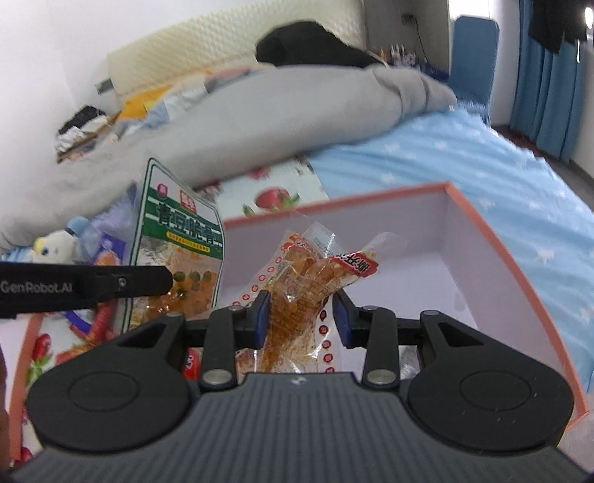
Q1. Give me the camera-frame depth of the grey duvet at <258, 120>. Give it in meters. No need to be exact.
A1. 0.63 meters

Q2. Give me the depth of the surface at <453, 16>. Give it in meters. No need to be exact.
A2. 1.06 meters

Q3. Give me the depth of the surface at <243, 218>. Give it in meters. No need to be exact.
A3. 0.32 meters

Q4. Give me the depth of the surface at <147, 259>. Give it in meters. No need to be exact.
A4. 0.17 meters

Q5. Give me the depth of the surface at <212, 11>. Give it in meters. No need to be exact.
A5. 1.33 meters

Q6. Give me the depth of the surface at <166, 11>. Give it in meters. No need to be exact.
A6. 1.26 meters

